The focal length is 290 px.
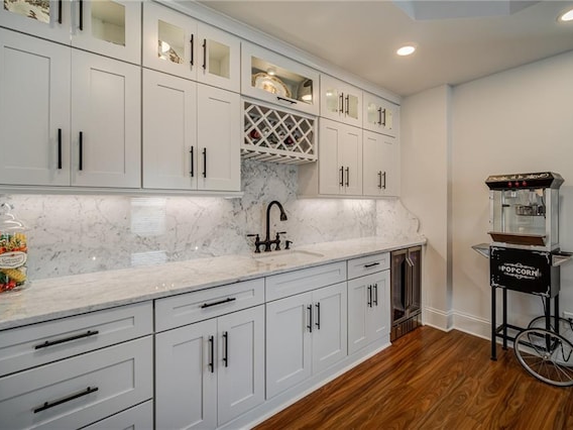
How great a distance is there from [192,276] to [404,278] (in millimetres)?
2335

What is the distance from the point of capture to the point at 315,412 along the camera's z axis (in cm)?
198

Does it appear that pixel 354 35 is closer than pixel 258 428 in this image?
No

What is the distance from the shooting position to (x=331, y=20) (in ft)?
6.81

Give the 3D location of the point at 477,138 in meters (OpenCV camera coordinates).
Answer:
(2.03, -0.81, 3.11)

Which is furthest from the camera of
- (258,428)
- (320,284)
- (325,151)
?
(325,151)

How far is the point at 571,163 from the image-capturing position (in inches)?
99.9

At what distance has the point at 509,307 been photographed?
288 centimetres

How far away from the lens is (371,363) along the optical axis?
2.58 metres

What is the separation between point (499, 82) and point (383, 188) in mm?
1508

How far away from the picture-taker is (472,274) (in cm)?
314

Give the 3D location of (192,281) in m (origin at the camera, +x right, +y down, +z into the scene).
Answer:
(-0.54, 0.38, 1.63)

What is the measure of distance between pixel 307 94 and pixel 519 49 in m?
1.84

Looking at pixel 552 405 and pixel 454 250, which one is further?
pixel 454 250

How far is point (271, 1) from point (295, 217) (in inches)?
70.9

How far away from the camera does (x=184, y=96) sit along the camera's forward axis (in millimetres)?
1856

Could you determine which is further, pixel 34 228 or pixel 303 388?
pixel 303 388

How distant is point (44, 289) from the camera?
1.49 m

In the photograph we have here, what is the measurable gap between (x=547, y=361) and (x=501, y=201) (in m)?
1.46

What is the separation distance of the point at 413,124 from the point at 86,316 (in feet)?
12.0

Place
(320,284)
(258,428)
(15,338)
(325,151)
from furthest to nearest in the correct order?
(325,151) > (320,284) > (258,428) > (15,338)

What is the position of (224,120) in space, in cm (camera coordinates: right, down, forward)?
(-45, -68, 204)

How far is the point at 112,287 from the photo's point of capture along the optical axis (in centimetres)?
152
